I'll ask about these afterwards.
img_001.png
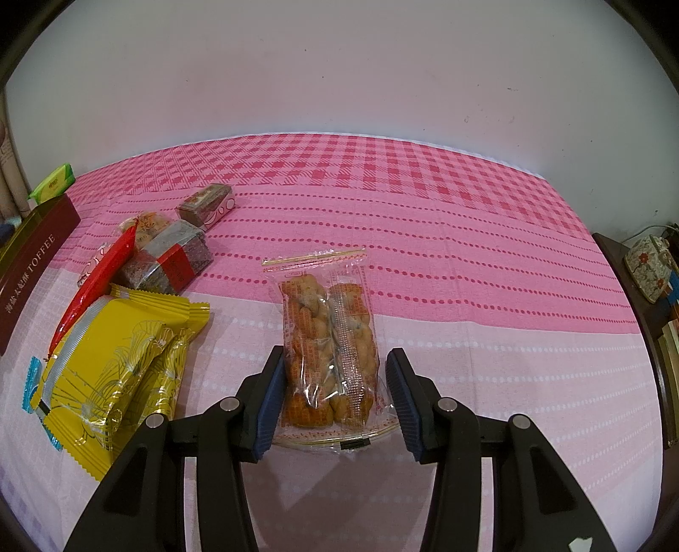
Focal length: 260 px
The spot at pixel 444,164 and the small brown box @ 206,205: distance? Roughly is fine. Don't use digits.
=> Two hundred sixty-nine millimetres.
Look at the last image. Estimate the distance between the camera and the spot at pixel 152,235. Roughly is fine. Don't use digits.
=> One hundred sixty-one millimetres.
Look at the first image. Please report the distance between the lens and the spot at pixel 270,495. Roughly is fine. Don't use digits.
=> Eighty-three millimetres.
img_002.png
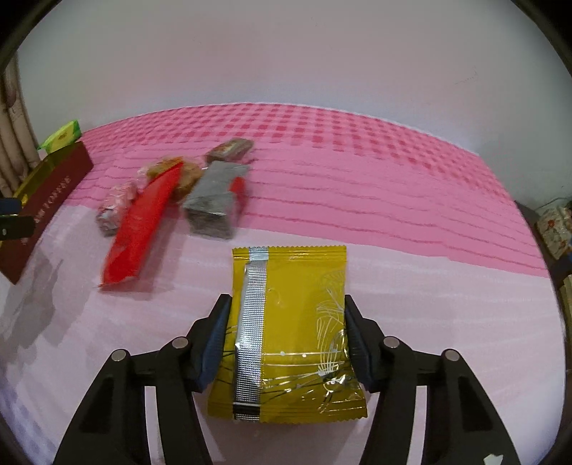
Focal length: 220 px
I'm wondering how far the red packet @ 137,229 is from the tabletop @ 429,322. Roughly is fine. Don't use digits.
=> One hundred ninety-eight millimetres.
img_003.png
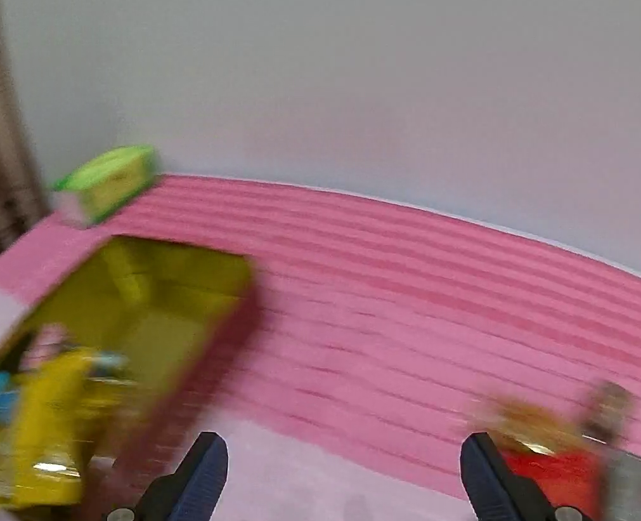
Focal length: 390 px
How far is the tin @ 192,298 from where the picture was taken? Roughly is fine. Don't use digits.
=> Three hundred nineteen millimetres.
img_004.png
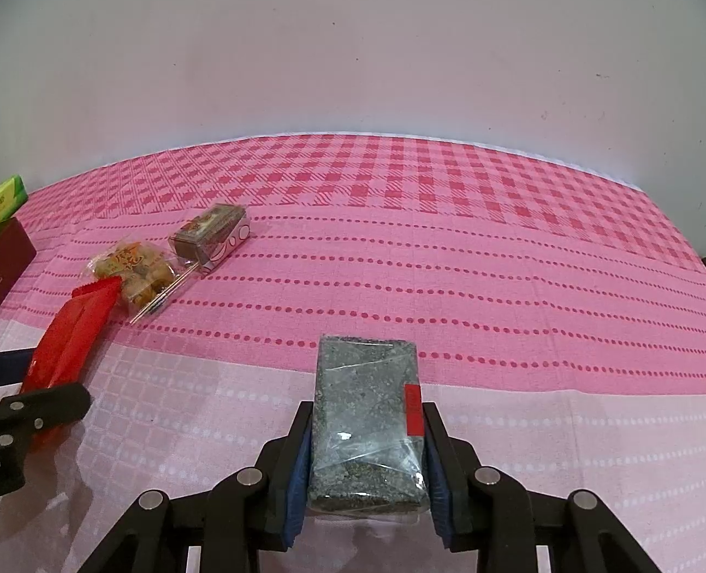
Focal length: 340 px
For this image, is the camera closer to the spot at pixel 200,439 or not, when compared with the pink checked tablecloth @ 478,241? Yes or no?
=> Yes.
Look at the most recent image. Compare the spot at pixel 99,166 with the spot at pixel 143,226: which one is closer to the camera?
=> The spot at pixel 143,226.
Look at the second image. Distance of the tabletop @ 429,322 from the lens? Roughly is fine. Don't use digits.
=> One hundred twelve millimetres.
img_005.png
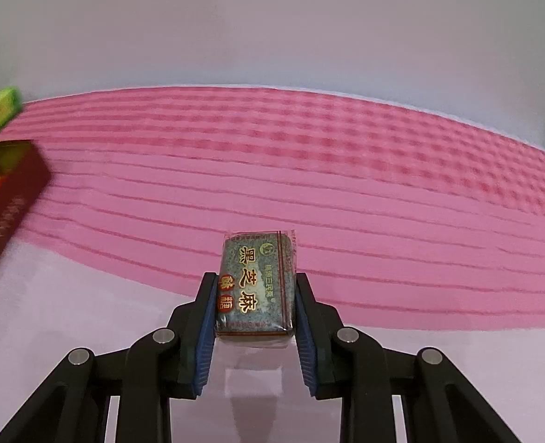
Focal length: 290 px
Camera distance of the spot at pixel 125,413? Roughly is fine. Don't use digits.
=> Forty-six millimetres.
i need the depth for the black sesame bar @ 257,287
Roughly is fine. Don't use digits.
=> One hundred nine millimetres.
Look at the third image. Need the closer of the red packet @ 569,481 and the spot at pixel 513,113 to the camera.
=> The red packet @ 569,481.
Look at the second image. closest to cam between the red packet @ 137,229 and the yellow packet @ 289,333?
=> The yellow packet.
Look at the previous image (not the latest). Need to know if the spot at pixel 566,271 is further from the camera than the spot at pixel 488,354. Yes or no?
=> Yes.
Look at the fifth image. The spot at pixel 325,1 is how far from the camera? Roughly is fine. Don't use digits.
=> Two hundred sixty-two millimetres.
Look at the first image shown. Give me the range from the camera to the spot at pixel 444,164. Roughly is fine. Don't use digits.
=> Two hundred eighty millimetres.
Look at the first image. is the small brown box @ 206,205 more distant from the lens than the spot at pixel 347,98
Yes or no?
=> No.
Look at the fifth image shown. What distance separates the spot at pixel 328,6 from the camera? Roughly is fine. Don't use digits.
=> Two hundred sixty-six millimetres.
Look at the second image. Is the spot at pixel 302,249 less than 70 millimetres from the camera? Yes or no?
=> No.
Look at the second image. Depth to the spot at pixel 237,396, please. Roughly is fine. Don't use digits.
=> Seventy-three millimetres.
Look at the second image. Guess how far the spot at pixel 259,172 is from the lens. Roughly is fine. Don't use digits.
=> Two hundred five millimetres.
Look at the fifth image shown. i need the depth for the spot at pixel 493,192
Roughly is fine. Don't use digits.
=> Two hundred thirty-seven millimetres.
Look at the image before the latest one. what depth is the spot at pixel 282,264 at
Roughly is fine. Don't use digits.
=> One hundred eighty-nine millimetres.
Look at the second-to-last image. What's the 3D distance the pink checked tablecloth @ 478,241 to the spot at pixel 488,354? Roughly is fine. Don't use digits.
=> Eighty-seven millimetres.
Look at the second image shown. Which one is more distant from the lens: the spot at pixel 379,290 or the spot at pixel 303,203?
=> The spot at pixel 303,203.
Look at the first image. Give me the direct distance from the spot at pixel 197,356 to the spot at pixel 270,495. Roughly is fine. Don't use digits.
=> Eighty-one millimetres.
